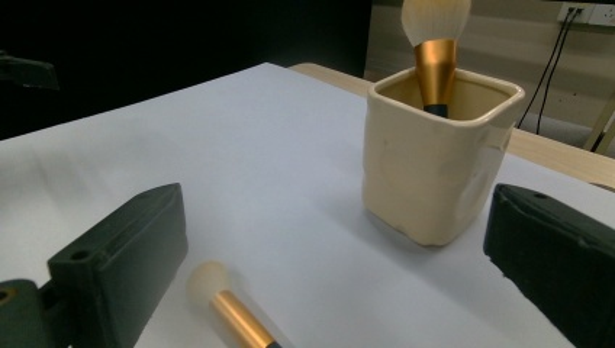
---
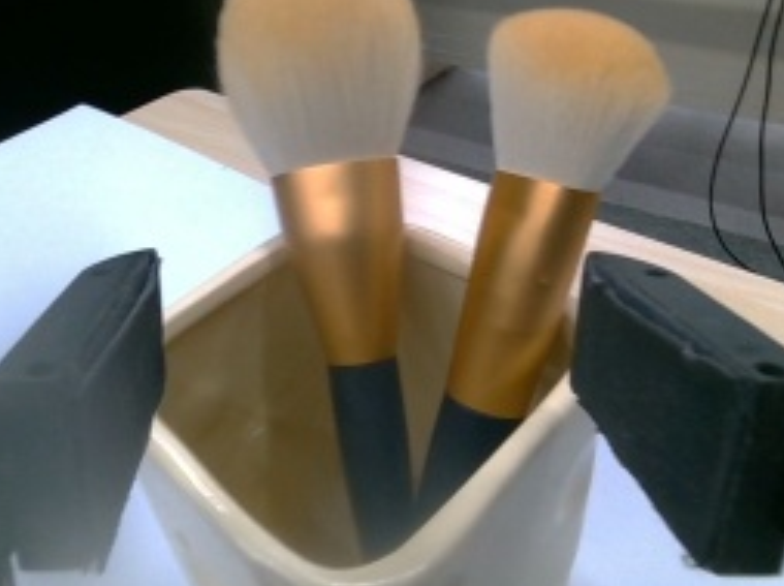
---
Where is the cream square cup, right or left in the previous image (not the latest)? right
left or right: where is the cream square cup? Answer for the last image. left
